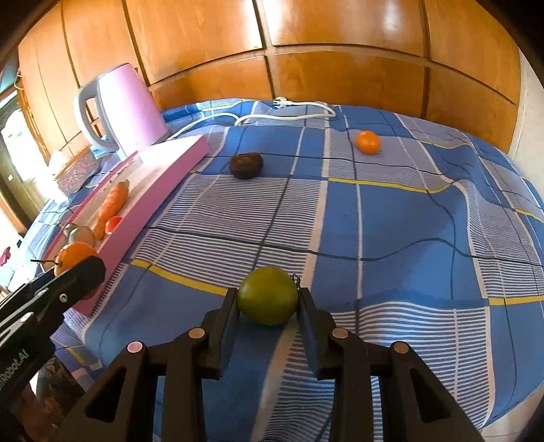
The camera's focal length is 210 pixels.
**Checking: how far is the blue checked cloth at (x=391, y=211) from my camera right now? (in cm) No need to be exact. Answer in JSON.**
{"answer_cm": 18}

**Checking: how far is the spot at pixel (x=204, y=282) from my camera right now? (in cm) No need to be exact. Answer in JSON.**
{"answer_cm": 15}

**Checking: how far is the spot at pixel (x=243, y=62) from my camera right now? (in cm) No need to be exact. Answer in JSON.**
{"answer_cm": 37}

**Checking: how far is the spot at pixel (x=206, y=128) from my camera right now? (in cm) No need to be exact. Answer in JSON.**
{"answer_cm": 36}

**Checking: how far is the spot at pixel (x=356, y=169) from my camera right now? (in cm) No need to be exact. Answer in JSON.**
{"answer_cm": 23}

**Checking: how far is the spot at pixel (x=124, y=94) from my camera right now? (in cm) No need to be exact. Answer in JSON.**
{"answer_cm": 28}

